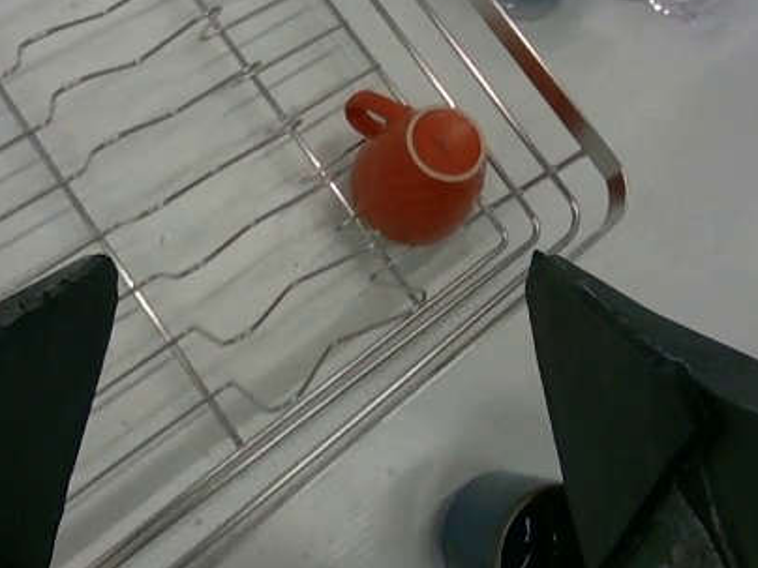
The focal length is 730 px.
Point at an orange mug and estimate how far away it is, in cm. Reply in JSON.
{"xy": [421, 162], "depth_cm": 32.5}
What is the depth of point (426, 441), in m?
0.370
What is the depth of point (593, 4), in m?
0.482
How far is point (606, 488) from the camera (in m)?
0.111
